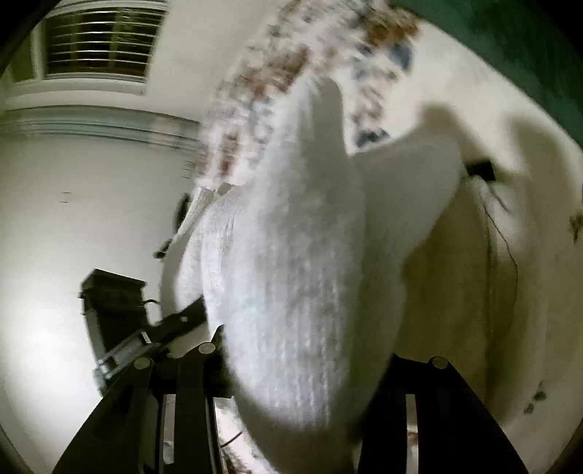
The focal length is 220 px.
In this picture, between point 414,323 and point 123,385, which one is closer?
point 123,385

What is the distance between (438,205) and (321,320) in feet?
0.268

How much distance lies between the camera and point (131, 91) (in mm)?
850

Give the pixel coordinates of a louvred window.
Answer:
(98,44)

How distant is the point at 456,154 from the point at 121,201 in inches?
81.11

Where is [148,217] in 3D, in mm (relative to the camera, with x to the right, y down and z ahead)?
(-1204, -246, 1635)

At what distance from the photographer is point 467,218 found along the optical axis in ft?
0.273

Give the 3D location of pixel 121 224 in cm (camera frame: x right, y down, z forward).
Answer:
(-140.2, -18.2, 147.3)

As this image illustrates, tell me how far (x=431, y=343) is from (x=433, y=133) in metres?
0.112

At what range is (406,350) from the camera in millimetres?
104

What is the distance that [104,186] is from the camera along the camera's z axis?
1341mm

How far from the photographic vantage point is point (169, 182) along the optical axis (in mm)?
1743

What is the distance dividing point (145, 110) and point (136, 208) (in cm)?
84.3

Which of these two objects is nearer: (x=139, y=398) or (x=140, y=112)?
(x=139, y=398)

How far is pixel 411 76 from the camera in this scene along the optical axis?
3.59 inches

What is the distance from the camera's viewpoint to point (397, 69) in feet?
0.326

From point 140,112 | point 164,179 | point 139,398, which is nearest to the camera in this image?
point 139,398

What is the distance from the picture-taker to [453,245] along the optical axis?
0.295 ft
